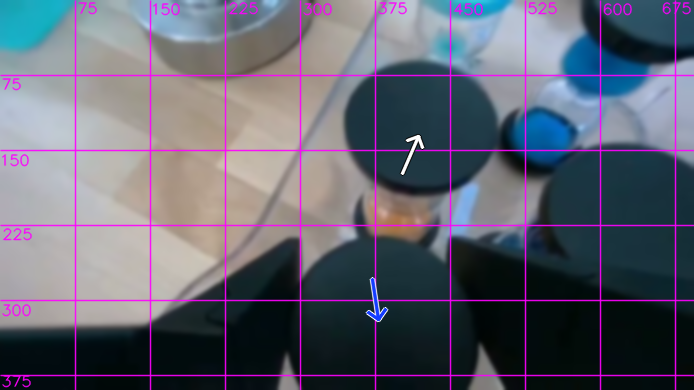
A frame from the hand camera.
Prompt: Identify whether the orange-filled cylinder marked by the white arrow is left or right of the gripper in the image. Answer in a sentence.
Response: It's right for the orange-filled cylinder marked by the white arrow.

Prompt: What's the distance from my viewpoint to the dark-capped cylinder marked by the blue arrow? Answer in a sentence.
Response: I'd estimate 3.1 in.

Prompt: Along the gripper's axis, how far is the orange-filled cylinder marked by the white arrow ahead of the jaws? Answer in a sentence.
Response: I'd say 0.3 in.

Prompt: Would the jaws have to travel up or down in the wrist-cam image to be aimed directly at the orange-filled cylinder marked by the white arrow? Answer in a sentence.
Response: Head up to aim at the orange-filled cylinder marked by the white arrow.

